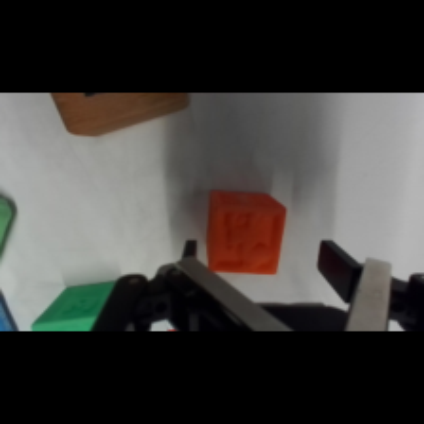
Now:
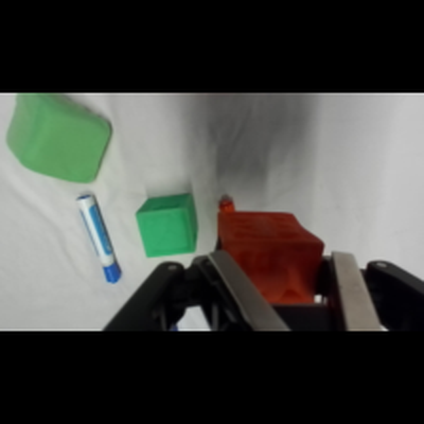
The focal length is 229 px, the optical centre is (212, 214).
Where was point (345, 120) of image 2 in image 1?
[302, 198]
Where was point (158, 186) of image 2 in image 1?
[78, 273]
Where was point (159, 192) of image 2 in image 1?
[81, 280]
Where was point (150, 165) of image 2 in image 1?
[67, 250]
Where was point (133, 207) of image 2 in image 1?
[48, 298]
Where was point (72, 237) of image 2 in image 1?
out of view
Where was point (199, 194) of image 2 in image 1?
hidden
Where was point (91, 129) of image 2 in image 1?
out of view
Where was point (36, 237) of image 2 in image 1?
out of view
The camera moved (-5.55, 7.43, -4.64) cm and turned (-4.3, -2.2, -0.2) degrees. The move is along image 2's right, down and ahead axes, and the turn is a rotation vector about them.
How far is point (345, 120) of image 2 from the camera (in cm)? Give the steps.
In image 1: (302, 198)
Lens distortion: small
Without the rotation = (302, 198) rotated by (4.3, 2.2, 0.2) degrees = (313, 181)
Disparity in y = 181 - 120 = 61 px
Pixels from centre = 181 - 214 = -33 px
Depth = (focal length · move down - pixels from centre · move ahead) / disparity = (229 · 7.43 - (-33) · (-4.64)) / 61 = (1701.47 - 153.12) / 61 = 1548.35 / 61 = 25.4 cm
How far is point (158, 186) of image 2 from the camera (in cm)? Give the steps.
In image 1: (78, 273)
Lens distortion: small
Without the rotation = (78, 273) rotated by (4.3, 2.2, 0.2) degrees = (91, 254)
Disparity in y = 254 - 186 = 68 px
Pixels from centre = 254 - 214 = 40 px
Depth = (focal length · move down - pixels from centre · move ahead) / disparity = (229 · 7.43 - 40 · (-4.64)) / 68 = (1701.47 - (-185.6)) / 68 = 1887.07 / 68 = 27.8 cm
